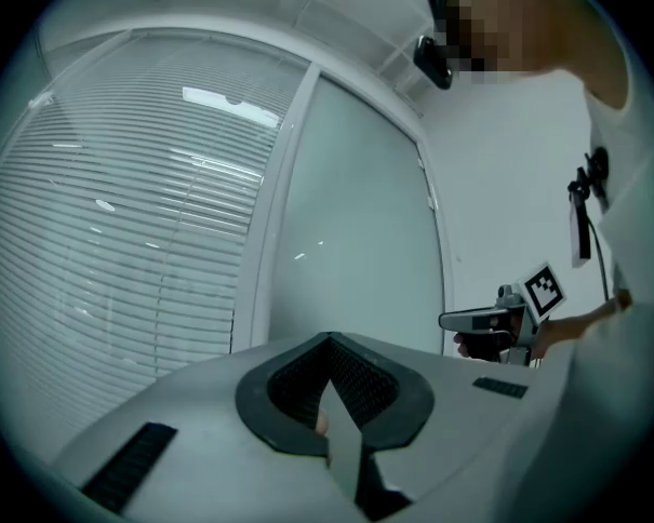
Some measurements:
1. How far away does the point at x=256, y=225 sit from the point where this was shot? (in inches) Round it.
13 in.
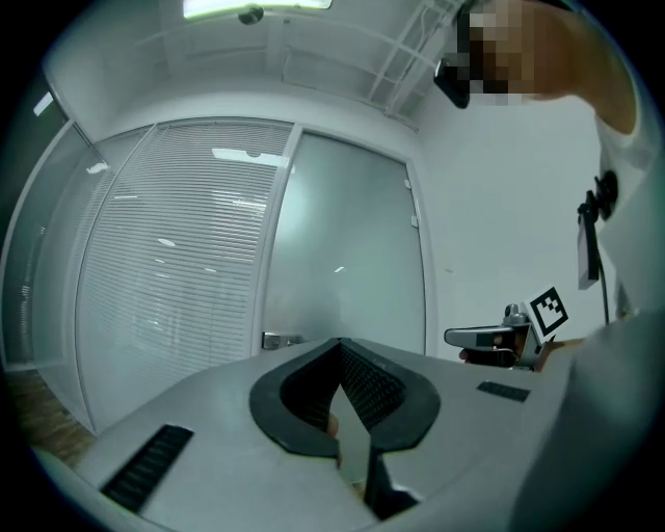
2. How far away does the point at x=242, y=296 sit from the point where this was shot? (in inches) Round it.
22 in.
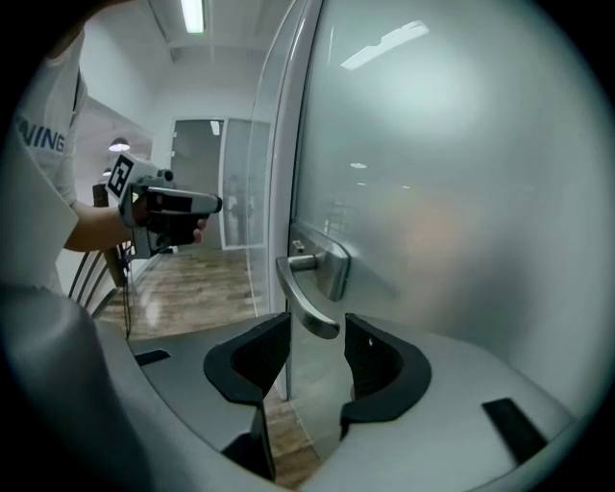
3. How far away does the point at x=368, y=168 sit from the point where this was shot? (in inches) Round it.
5 in.
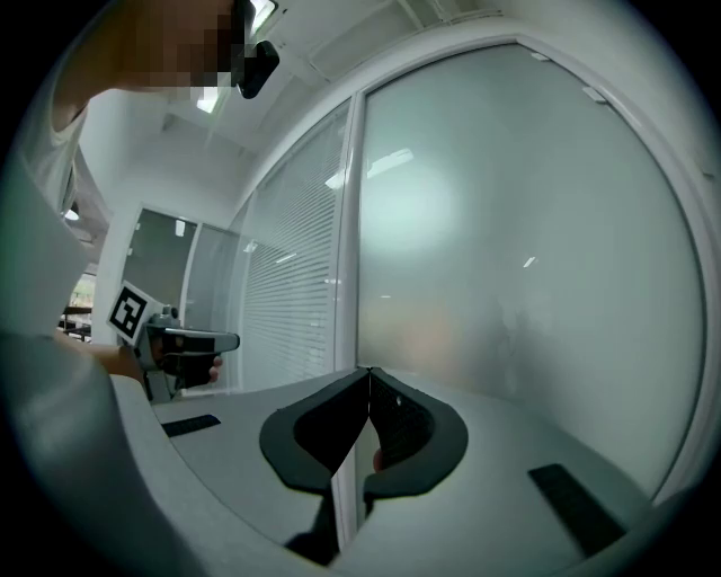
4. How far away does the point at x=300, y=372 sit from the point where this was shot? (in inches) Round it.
20 in.
